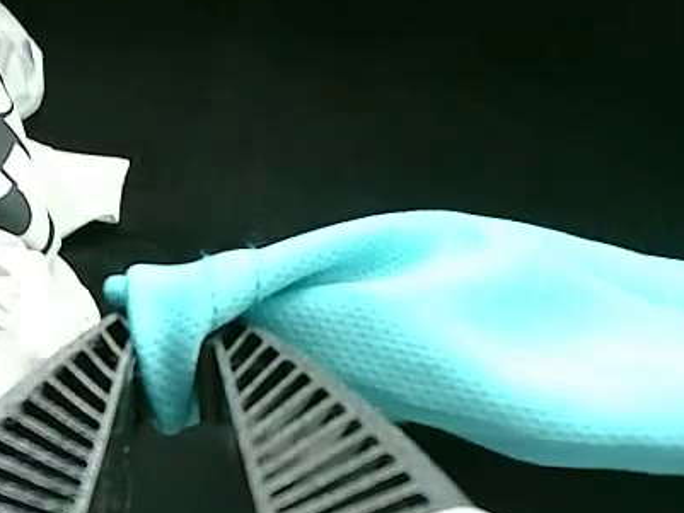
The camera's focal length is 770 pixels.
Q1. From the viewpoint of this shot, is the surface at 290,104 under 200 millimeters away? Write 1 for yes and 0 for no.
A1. 0

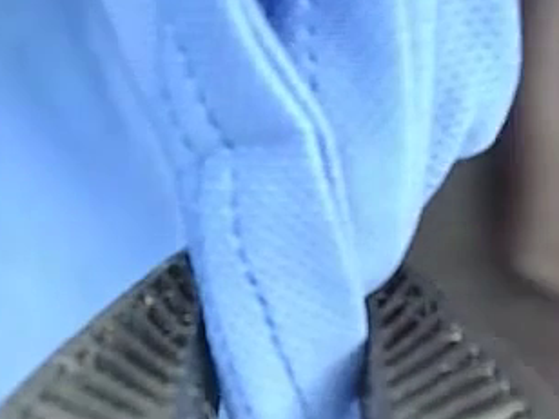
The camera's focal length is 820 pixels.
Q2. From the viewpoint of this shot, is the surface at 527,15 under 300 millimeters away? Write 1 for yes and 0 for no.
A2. 1

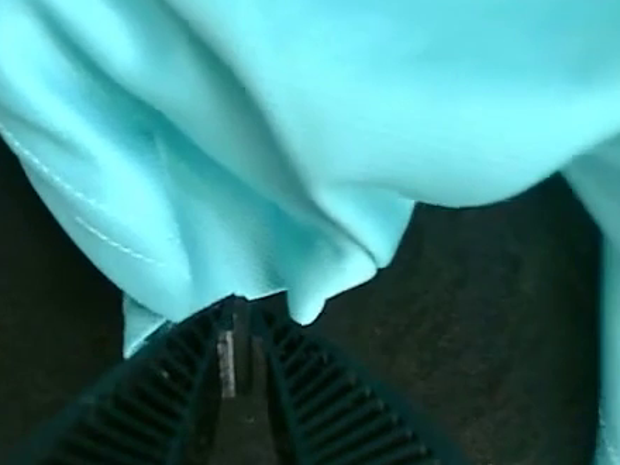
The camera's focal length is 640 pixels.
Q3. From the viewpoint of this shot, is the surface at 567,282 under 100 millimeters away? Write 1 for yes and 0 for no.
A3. 0

